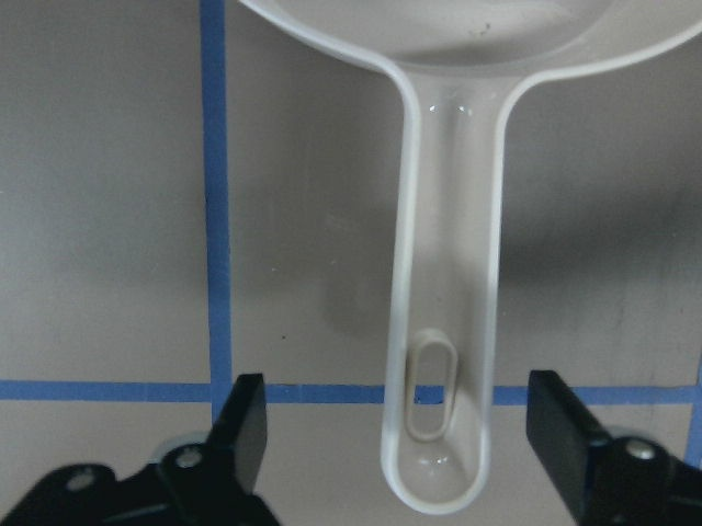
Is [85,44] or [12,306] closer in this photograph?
[85,44]

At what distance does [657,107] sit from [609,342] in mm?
109

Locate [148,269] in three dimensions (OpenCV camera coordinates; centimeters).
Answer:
(-9.3, 0.3, 22.6)

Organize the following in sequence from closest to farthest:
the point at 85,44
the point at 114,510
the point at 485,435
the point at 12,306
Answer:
the point at 114,510 → the point at 485,435 → the point at 85,44 → the point at 12,306

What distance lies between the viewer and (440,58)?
212 millimetres

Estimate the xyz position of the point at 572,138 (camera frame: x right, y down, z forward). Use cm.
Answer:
(9.3, -5.4, 22.5)

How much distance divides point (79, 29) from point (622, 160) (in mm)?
235

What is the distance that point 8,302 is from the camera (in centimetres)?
22.5

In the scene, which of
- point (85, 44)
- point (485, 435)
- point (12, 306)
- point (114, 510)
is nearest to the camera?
point (114, 510)

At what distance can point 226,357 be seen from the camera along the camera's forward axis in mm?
237

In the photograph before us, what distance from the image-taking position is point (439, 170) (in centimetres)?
20.9

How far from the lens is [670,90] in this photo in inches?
8.76

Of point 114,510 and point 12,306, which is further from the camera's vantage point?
point 12,306

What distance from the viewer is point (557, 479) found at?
0.414 feet

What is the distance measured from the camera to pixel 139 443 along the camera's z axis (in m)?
0.243

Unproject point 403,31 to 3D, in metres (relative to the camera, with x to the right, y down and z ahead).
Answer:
(0.018, -0.094, 0.209)

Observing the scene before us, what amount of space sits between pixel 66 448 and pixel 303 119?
7.46 inches

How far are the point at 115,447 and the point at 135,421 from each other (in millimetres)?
17

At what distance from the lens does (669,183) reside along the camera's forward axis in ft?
0.759

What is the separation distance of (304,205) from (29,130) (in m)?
0.117

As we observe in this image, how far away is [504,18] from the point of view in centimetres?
21.0

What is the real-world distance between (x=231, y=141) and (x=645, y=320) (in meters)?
0.209

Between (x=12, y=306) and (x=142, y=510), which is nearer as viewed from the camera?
(x=142, y=510)
